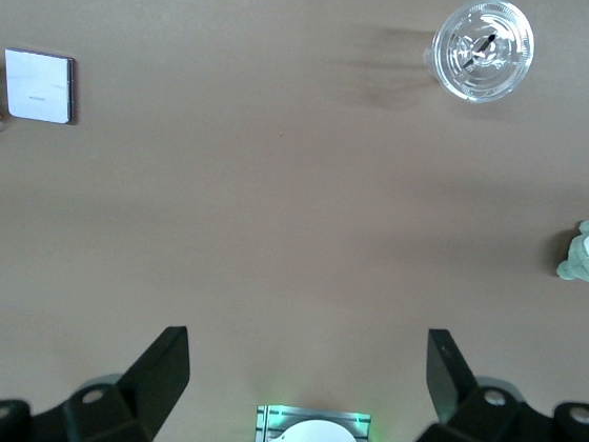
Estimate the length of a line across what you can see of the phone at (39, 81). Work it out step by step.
Actual span ≈ 8.5 cm
Edge pixels: (39, 53), (39, 120)
Apparent span = 120 - 53 = 67 px
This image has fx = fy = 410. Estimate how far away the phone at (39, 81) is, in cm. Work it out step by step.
Distance = focal length · actual span / apparent span = 410 · 8.5 / 67 = 52.0 cm
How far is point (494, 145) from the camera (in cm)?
57.1
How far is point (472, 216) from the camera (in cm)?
60.1
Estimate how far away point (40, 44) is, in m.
0.522
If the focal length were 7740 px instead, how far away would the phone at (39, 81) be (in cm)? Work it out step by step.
Distance = focal length · actual span / apparent span = 7740 · 8.5 / 67 = 981.9 cm
